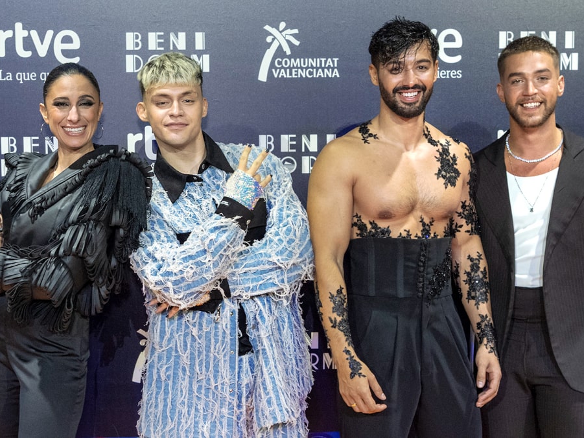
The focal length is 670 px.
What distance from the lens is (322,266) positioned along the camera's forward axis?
2481 mm

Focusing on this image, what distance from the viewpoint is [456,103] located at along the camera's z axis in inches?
127

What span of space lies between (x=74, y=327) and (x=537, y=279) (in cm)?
182

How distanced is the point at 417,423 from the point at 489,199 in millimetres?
926

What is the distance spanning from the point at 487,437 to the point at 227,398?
1.11m

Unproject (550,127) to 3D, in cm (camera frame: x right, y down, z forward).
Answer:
(104, -37, 270)

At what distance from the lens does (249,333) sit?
245 centimetres

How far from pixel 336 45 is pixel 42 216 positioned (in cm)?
155

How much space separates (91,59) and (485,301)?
6.80 ft

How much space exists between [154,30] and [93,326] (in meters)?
1.44

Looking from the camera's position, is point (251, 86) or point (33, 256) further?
point (251, 86)

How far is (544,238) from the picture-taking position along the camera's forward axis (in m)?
2.63

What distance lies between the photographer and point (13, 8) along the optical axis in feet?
10.3

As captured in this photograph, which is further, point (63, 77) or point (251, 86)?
point (251, 86)

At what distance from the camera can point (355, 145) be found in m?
2.57

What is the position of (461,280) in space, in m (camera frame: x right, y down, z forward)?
(0.68, 0.25, 2.69)

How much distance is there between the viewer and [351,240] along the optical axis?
2.55 meters

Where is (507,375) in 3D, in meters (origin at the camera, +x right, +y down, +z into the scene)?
(0.85, 0.62, 2.64)

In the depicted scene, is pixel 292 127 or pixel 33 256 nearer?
pixel 33 256

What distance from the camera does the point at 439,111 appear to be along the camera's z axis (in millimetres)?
3238

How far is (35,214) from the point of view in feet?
8.20
